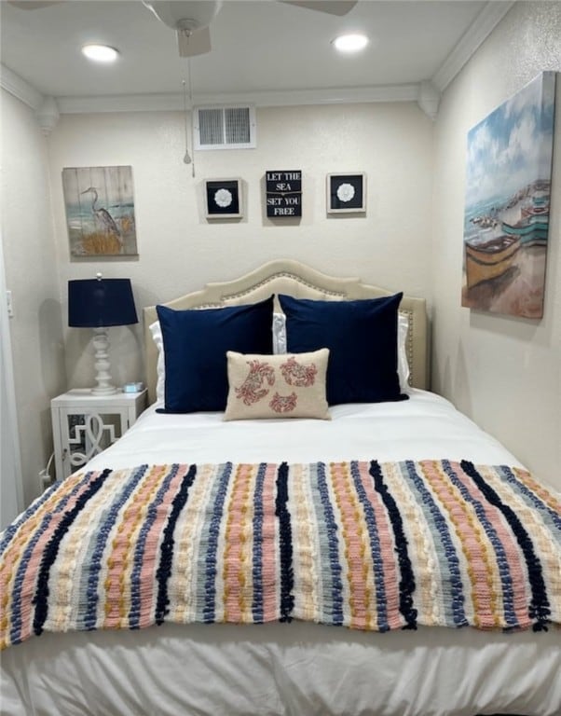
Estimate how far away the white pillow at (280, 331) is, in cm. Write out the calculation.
Opposite edges: (279, 312), (280, 354)
Actual size ≈ 22.4 cm
Apparent size = sqrt((280 - 279)^2 + (354 - 312)^2) = 42 px
Focal length ≈ 520 px
Depth = focal length * actual size / apparent size = 520 * 22.4 / 42 = 277.3 cm
